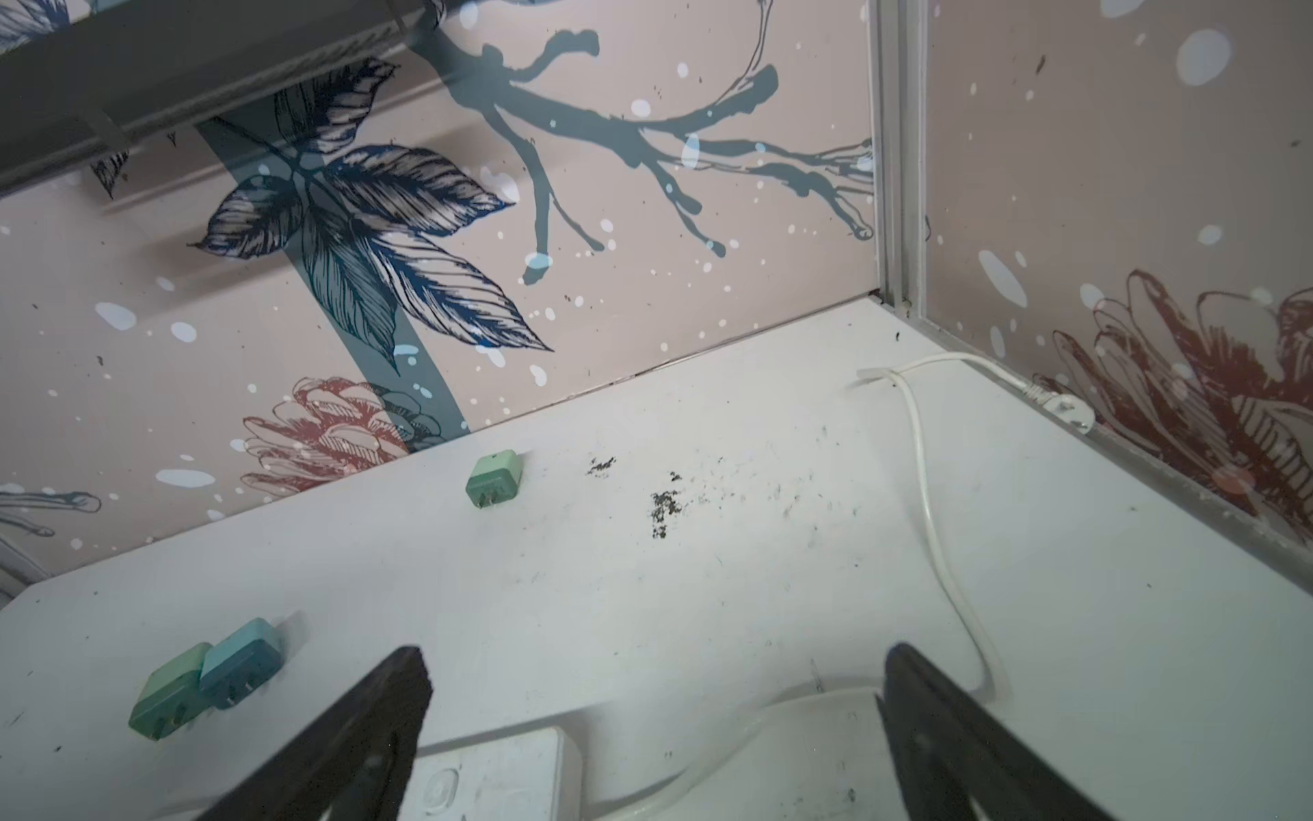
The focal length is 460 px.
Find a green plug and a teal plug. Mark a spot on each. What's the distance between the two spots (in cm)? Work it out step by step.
Green plug: pixel (494, 483), depth: about 42.8 cm
Teal plug: pixel (243, 659), depth: about 33.7 cm
Offset in the image plane: about 18.7 cm
Depth offset = 42.8 - 33.7 = 9.1 cm
Distance = sqrt(offset in the image plane^2 + depth offset^2) = sqrt(18.7^2 + 9.1^2) = 20.8 cm
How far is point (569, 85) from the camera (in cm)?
45.6
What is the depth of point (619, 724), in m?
0.250
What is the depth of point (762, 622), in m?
0.271
